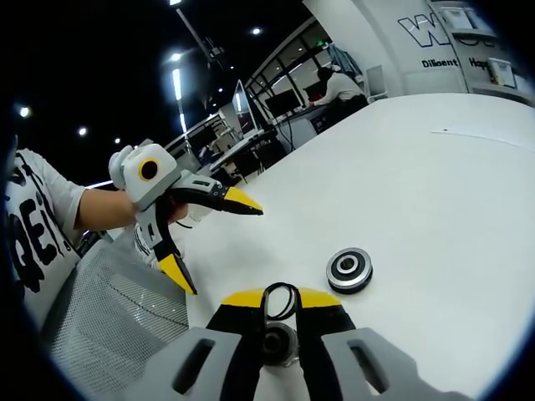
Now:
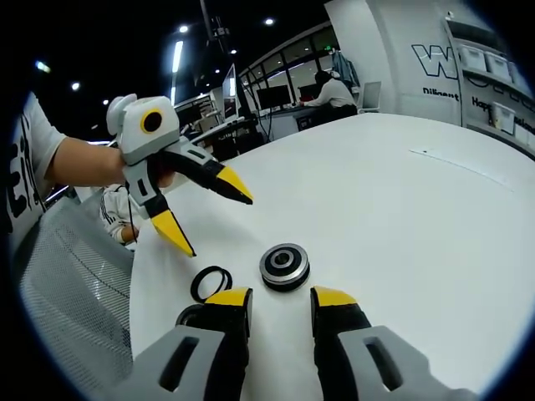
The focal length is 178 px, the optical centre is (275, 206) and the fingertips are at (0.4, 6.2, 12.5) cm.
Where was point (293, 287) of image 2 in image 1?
[359, 289]
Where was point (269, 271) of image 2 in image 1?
[336, 276]
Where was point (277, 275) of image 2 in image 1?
[343, 279]
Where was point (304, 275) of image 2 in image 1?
[368, 277]
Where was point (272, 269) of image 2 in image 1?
[338, 274]
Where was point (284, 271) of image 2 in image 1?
[350, 276]
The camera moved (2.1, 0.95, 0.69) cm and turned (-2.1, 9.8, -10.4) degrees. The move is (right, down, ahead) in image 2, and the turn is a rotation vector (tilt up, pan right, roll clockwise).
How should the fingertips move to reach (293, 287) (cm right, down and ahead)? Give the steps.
Same point in image 1: (359, 289)
Lens distortion: too large to triangulate
Estimated depth ≈ 13.2 cm
Right of the camera ≈ 1.4 cm
Down from the camera ≈ 6.5 cm
From the fingertips = (right, down, depth) - fingertips = (1.4, 6.5, 13.2) - (0.4, 6.2, 12.5) = (1.0, 0.3, 0.7) cm
Between the fingers? maybe
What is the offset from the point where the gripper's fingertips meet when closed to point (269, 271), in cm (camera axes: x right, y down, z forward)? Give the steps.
Same point in image 1: (336, 276)
Lens distortion: too large to triangulate
Estimated depth ≈ 13.8 cm
Right of the camera ≈ -0.5 cm
Down from the camera ≈ 5.3 cm
From the fingertips = (right, down, depth) - fingertips = (-0.5, 5.3, 13.8) - (0.4, 6.2, 12.5) = (-0.9, -0.9, 1.3) cm
Between the fingers? maybe
